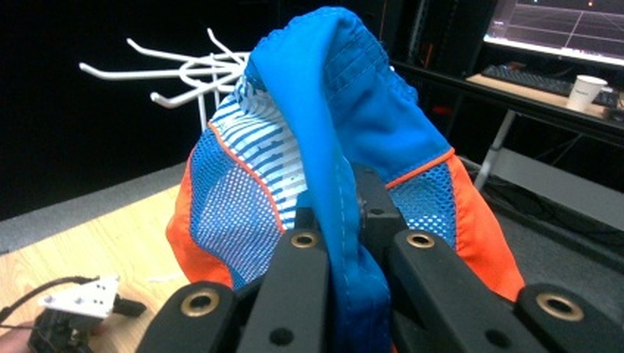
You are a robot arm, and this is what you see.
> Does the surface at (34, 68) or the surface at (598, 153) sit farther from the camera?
surface at (598, 153)
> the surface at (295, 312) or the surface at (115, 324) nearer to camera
surface at (295, 312)
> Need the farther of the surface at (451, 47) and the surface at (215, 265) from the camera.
surface at (451, 47)
